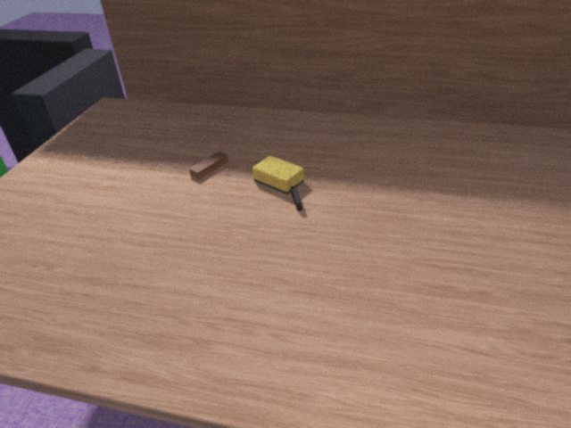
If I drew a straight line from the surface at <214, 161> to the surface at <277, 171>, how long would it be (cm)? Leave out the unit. 17.5
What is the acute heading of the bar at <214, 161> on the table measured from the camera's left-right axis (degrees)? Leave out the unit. 50
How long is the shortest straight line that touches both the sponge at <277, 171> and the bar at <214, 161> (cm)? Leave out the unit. 10.7
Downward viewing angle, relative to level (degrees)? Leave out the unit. 38
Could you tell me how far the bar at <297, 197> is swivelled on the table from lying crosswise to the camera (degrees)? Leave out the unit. 79
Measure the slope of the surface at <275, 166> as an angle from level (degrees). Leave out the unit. 0
